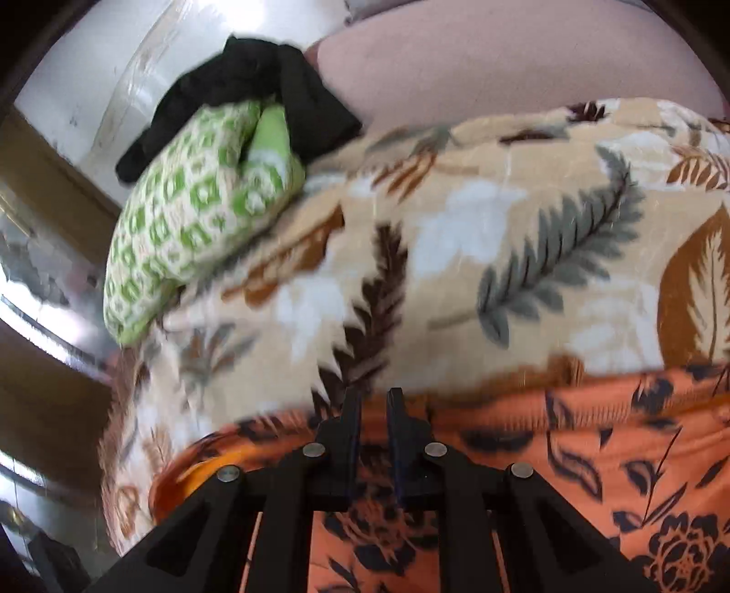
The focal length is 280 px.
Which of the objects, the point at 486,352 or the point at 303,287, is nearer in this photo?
the point at 486,352

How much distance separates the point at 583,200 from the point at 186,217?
0.387m

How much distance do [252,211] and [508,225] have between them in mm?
245

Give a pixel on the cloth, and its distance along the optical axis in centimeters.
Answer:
(570,465), 8.5 centimeters

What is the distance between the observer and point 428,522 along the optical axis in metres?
0.102

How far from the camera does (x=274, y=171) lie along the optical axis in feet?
0.856

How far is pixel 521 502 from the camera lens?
5.3cm

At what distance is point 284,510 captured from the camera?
2.13 inches

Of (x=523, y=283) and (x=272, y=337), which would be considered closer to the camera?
(x=523, y=283)

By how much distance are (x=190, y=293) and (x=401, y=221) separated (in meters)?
0.347

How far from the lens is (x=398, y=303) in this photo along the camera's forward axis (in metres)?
0.199

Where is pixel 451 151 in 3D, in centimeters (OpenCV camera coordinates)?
(8.1, -17.0, 23.6)

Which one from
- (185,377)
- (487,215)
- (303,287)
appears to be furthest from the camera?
(185,377)

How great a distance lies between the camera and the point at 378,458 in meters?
0.130

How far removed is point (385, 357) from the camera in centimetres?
18.7

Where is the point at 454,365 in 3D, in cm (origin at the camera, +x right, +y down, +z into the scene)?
(5.0, 2.6, 16.2)

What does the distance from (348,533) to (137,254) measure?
0.415 meters

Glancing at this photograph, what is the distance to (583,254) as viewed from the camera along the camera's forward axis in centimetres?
14.4
